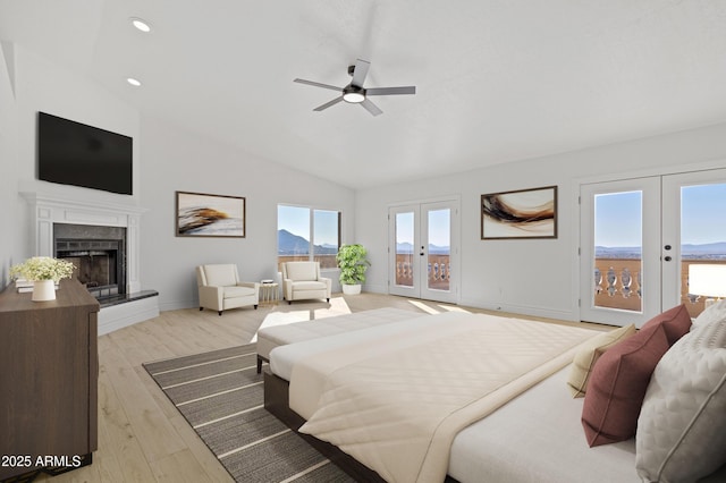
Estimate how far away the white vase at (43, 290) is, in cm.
194.4
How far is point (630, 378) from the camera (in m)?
1.084
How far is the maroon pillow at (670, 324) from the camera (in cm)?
144.9
